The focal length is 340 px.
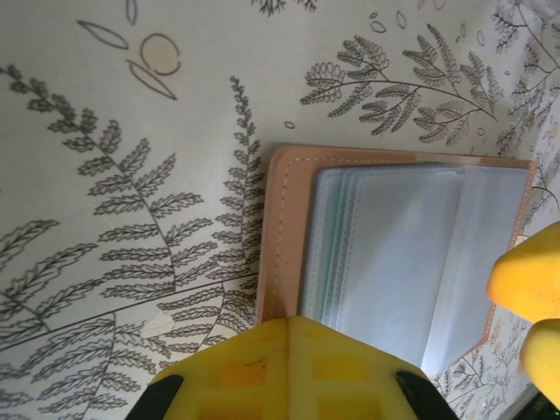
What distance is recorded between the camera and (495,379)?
25.7 centimetres

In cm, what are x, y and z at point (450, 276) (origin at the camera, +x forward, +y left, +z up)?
(13.6, -6.7, -2.6)

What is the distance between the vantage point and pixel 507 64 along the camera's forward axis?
142 millimetres

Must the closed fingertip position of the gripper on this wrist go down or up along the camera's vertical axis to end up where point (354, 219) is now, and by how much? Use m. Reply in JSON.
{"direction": "up", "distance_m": 0.032}

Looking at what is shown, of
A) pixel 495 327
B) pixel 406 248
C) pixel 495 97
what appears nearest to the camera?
pixel 406 248

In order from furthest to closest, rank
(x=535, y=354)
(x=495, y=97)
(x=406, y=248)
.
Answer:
(x=495, y=97)
(x=406, y=248)
(x=535, y=354)

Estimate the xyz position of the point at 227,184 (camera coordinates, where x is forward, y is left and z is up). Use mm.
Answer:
(80, 13, 6)

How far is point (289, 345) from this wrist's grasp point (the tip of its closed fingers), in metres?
0.020

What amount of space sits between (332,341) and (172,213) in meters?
0.045

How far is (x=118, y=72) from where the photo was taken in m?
0.061

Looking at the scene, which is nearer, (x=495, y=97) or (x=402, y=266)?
(x=402, y=266)

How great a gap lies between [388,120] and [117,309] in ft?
0.300

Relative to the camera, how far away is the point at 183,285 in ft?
0.261

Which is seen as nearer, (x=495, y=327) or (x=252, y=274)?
(x=252, y=274)

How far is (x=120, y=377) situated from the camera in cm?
7.6

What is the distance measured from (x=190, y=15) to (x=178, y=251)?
0.160 feet

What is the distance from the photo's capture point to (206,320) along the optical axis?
86 millimetres

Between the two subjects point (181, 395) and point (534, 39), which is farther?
point (534, 39)

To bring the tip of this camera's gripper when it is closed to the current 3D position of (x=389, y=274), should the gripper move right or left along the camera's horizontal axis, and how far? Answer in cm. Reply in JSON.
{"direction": "right", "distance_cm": 3.2}

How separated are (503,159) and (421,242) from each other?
0.068m

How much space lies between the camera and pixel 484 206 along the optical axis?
139 millimetres

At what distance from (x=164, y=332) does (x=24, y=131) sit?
0.050 m

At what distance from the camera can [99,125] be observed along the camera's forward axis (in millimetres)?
61

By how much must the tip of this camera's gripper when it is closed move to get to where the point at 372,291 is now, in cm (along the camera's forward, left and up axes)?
(1.2, -2.6, 0.9)

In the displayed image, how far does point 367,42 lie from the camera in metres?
0.093

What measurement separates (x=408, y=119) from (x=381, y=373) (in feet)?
0.268

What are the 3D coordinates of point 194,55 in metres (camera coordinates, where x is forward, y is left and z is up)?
(0.068, 0.018, 0.031)
